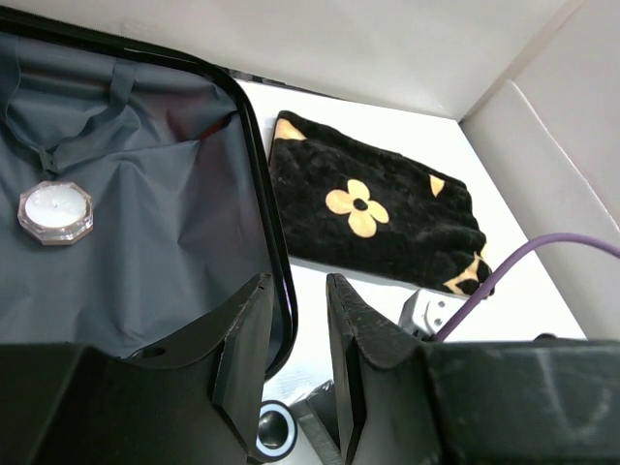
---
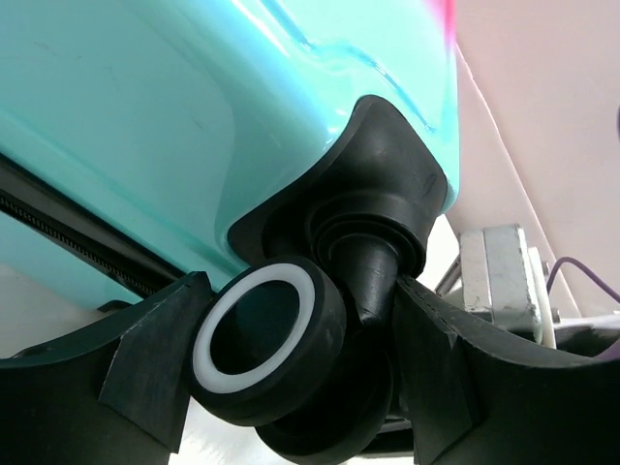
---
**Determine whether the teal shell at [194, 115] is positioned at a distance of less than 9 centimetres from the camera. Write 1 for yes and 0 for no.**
0

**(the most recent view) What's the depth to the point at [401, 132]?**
13.7 centimetres.

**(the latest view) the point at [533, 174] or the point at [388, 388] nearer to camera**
The point at [388, 388].

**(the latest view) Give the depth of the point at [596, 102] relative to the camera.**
59.1 centimetres.

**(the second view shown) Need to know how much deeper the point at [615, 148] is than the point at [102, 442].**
52.2 centimetres.

